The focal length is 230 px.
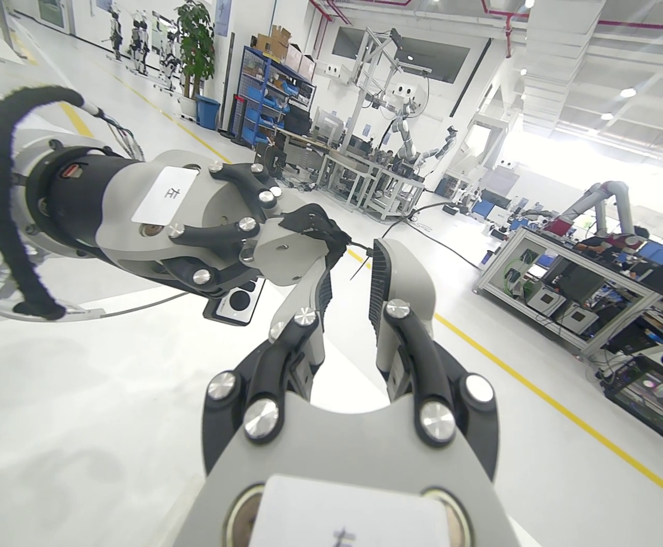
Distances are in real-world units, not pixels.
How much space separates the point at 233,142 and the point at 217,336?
5.219 meters

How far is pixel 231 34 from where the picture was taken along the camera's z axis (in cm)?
389.4

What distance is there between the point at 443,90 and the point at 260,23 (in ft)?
13.266

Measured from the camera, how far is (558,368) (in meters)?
2.152

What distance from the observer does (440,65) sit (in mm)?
5402

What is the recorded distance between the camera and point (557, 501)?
1.101 m

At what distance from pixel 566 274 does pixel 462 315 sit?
4.645ft

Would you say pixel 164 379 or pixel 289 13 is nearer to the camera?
pixel 164 379

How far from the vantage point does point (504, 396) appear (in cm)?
158.4

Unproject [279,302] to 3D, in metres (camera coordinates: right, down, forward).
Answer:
(-0.169, 0.109, 0.539)

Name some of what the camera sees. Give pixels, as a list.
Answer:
- zip tie (368, 253)

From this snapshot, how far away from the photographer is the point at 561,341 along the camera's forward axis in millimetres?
2669

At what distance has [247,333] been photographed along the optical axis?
16.96 inches

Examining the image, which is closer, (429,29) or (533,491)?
(533,491)

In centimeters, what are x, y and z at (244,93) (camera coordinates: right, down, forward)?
(-200.7, -305.4, 432.2)

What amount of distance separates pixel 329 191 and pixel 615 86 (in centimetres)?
538.2

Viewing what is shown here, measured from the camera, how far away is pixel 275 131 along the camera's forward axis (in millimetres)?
3723

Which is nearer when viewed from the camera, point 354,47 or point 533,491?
point 533,491
